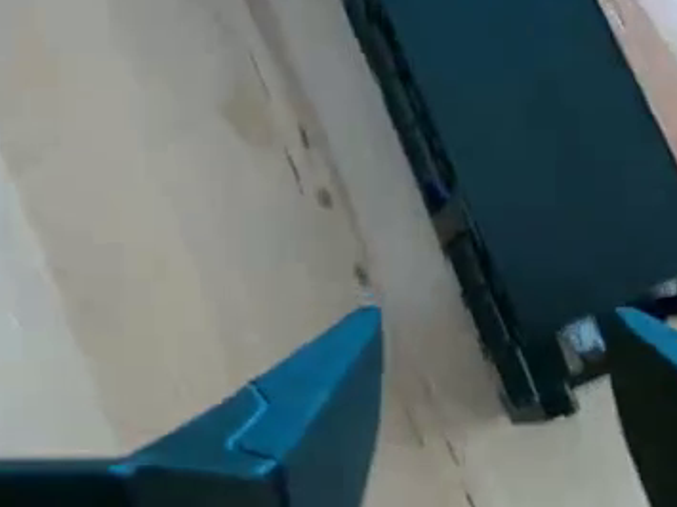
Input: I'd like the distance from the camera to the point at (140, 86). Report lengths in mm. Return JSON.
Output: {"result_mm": 203}
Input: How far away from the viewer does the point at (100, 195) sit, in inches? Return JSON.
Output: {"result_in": 7.8}
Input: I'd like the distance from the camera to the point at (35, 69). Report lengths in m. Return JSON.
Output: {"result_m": 0.210}
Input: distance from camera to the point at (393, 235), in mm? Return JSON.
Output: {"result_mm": 182}
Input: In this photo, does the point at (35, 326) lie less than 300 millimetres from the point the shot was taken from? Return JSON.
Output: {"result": true}
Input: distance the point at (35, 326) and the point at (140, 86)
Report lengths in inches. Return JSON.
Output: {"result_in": 3.1}
